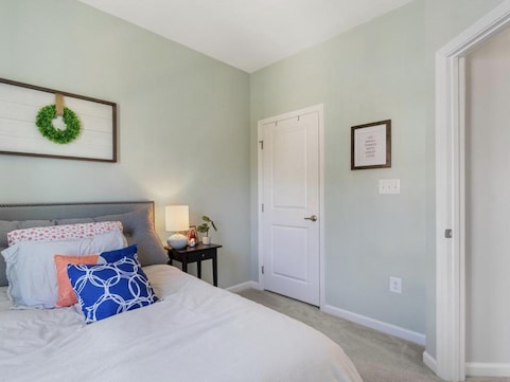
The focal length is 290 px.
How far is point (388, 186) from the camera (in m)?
2.446
